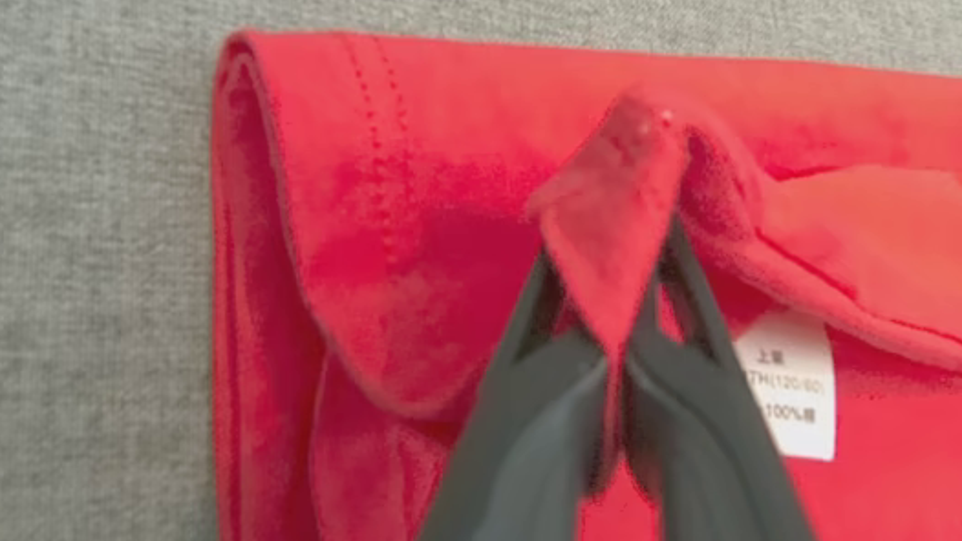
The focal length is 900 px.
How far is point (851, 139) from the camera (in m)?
0.184
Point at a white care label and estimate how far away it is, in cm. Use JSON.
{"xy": [787, 344], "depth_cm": 15.6}
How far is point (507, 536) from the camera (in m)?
0.064
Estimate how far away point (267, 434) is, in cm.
11.7
